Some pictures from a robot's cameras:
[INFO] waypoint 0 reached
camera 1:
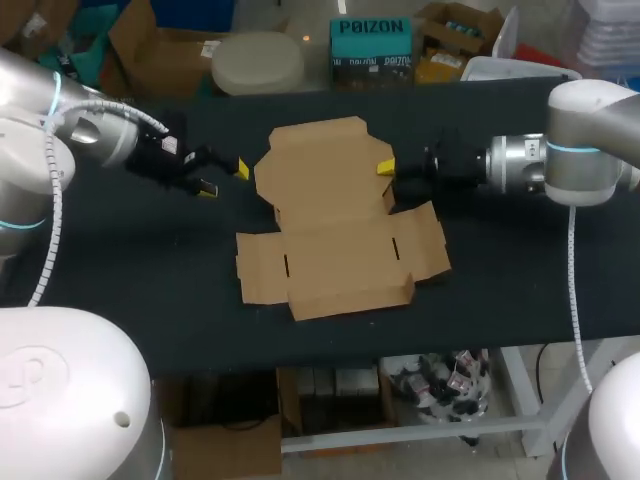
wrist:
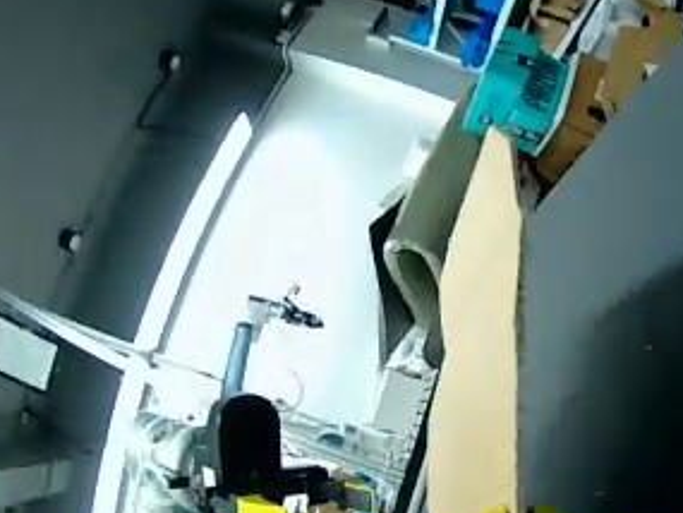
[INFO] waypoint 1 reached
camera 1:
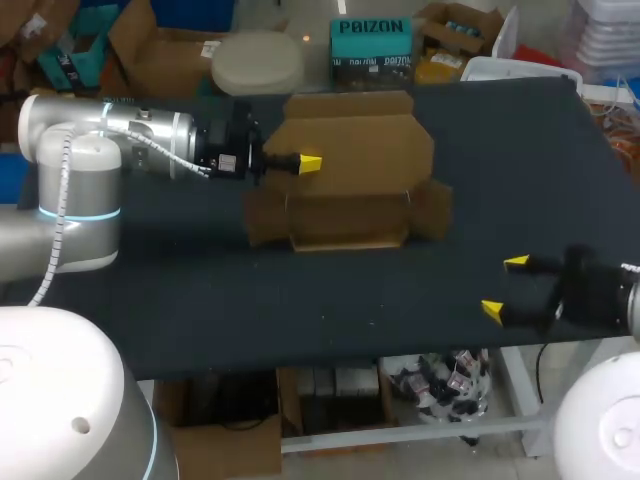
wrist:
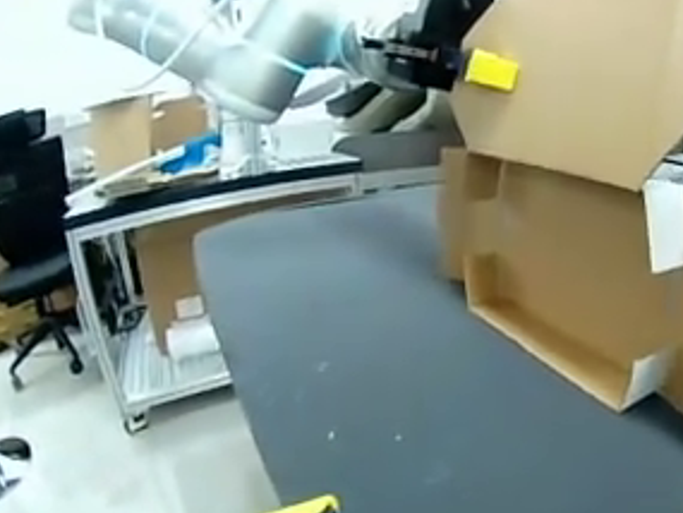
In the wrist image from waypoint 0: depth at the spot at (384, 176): 3.52 meters
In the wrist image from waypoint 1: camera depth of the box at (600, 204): 0.31 meters
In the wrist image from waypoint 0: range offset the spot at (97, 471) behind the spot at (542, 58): 1.35 meters
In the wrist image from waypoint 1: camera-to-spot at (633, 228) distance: 0.28 meters
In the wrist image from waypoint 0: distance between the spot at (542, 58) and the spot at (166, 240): 2.64 meters
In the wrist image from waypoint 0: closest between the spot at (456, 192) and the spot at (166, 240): the spot at (456, 192)
